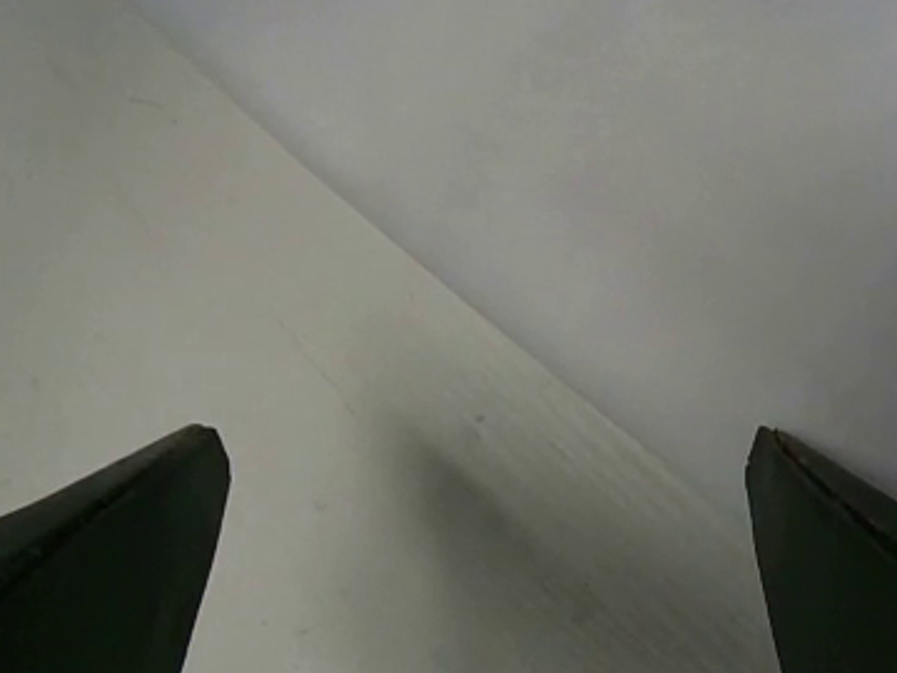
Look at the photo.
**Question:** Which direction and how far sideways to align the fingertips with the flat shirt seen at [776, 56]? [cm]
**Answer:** 4.7 right

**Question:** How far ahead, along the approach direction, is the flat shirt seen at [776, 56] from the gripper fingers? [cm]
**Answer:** 5.5

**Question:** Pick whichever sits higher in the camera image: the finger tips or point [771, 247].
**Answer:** point [771, 247]

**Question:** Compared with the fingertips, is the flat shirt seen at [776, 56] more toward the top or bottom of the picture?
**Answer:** top

